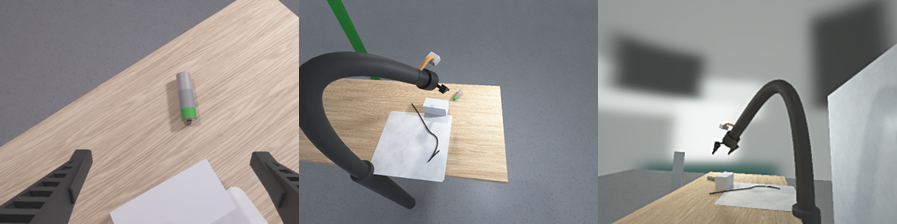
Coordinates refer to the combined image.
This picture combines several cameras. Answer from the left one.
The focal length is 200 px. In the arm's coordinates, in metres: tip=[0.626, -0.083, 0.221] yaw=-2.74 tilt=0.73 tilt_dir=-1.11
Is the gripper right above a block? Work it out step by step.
Block: at (179, 200)
Where the gripper would land if it went straight down: (168, 168)
Gap right in the picture: about 0.011 m
Gap up in the picture: about -0.034 m
Picture right, in the arm's axes = (cos(yaw), sin(yaw)) = (cos(-2.74), sin(-2.74)) = (-0.920, -0.391)
Picture up, in the arm's axes = (-sin(yaw), cos(yaw)) = (0.391, -0.920)
Move = gap right * picture right + gap up * picture up = 0.011 * (-0.920, -0.391) + (-0.034) * (0.391, -0.920) = (-0.023, 0.027) m
Goal = tip + move = (0.626, -0.083) + (-0.023, 0.027) = (0.603, -0.056) m
Length of the move = sqrt((-0.023)^2 + 0.027^2) = 0.035 m
Lined up (within 0.02 m)? 0.035 >= 0.02, so no
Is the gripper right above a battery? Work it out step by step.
Battery: at (186, 97)
Where the gripper would land if it went straight down: (168, 168)
Gap right in the picture: about 0.026 m
Gap up in the picture: about 0.093 m
Picture right, in the arm's axes = (cos(yaw), sin(yaw)) = (cos(-2.74), sin(-2.74)) = (-0.920, -0.391)
Picture up, in the arm's axes = (-sin(yaw), cos(yaw)) = (0.391, -0.920)
Move = gap right * picture right + gap up * picture up = 0.026 * (-0.920, -0.391) + 0.093 * (0.391, -0.920) = (0.012, -0.096) m
Goal = tip + move = (0.626, -0.083) + (0.012, -0.096) = (0.638, -0.179) m
Length of the move = sqrt(0.012^2 + (-0.096)^2) = 0.097 m
Lined up (within 0.02 m)? 0.097 >= 0.02, so no
